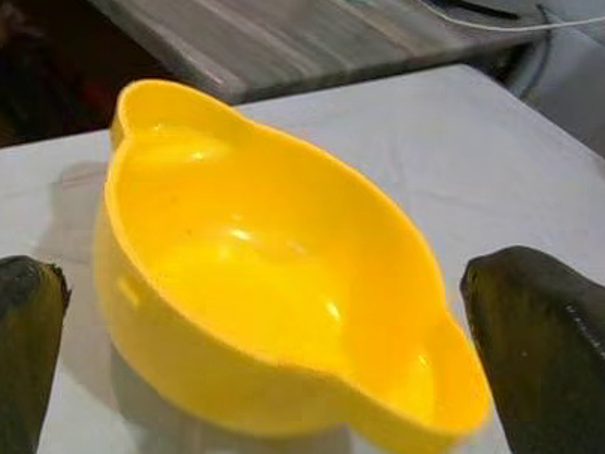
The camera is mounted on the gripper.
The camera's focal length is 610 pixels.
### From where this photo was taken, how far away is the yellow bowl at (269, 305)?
0.234 m

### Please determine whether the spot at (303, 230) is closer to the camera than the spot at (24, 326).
no

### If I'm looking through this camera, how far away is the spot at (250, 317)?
0.225 m

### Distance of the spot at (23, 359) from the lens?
0.077 m

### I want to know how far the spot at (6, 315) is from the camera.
0.073 m

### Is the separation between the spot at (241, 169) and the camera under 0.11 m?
no

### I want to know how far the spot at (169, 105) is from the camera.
0.207 m

